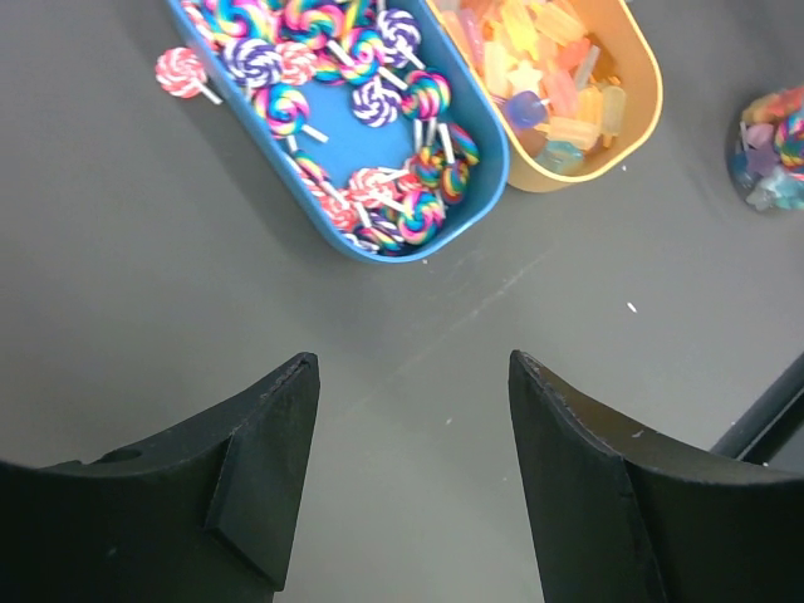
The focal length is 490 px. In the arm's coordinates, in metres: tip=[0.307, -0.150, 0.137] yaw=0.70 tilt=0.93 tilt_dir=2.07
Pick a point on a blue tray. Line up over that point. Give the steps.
Blue tray: at (356, 145)
Going straight down, the gripper lands at: (354, 345)
Error right in the image ≈ -0.001 m
Error up in the image ≈ 0.107 m
Image right, in the arm's axes = (cos(yaw), sin(yaw)) = (cos(0.70), sin(0.70)) = (0.765, 0.644)
Image up, in the arm's axes = (-sin(yaw), cos(yaw)) = (-0.644, 0.765)
Move = error right * image right + error up * image up = -0.001 * (0.765, 0.644) + 0.107 * (-0.644, 0.765) = (-0.070, 0.081) m
New position = tip + move = (0.307, -0.150) + (-0.070, 0.081) = (0.237, -0.069) m
Length of the move = sqrt((-0.070)^2 + 0.081^2) = 0.107 m
Lined up already (within 0.02 m)? 0.107 >= 0.02, so no
